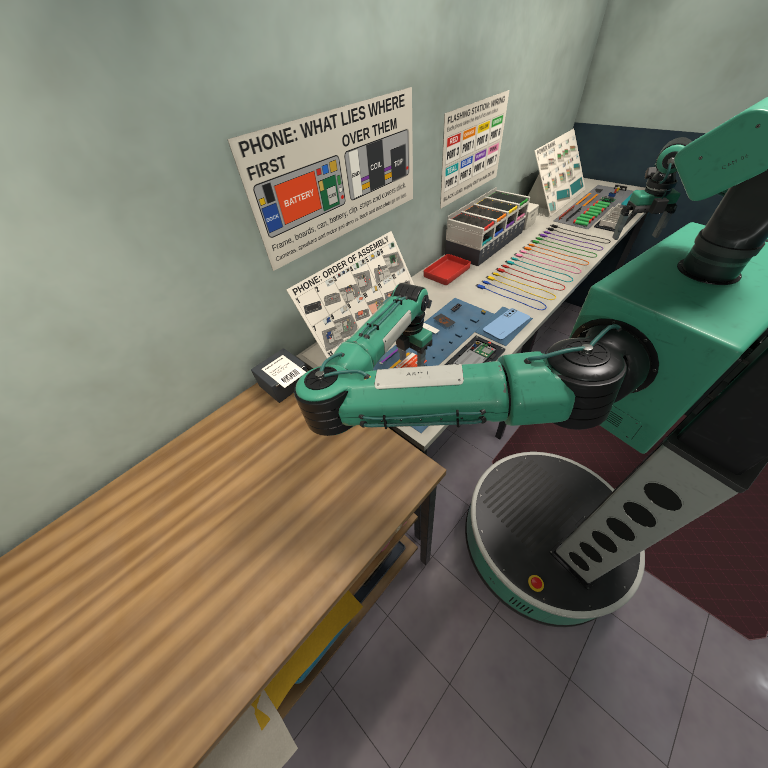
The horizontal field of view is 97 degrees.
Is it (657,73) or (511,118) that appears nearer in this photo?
(511,118)

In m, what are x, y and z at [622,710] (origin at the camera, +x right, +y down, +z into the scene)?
(0.758, 1.038, 1.077)

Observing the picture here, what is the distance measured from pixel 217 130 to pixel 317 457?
74.2 centimetres

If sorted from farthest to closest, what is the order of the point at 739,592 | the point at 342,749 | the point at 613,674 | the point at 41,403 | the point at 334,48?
the point at 739,592
the point at 613,674
the point at 342,749
the point at 334,48
the point at 41,403

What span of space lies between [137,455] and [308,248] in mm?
728

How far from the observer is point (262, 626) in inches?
24.71

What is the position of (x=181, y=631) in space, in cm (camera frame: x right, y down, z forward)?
(-37.8, 46.2, 63.2)

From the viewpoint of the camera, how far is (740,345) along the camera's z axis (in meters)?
0.418

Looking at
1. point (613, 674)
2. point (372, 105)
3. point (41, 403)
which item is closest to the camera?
point (41, 403)

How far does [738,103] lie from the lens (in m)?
1.458

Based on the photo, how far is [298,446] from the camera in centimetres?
88.5

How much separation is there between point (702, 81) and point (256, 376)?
226.0cm

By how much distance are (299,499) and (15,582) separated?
0.602 metres

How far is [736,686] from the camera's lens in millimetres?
1093

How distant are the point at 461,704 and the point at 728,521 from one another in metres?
1.317

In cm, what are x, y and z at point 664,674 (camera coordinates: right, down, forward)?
(93.2, 96.5, 112.5)

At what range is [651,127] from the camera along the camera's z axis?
66.06 inches

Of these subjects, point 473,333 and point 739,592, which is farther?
point 739,592

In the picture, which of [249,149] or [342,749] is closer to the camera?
[249,149]

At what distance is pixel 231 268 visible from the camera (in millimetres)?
843

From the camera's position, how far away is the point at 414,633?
1.249 metres

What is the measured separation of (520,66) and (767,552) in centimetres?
212.6

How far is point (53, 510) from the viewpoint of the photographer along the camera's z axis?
31.56 inches
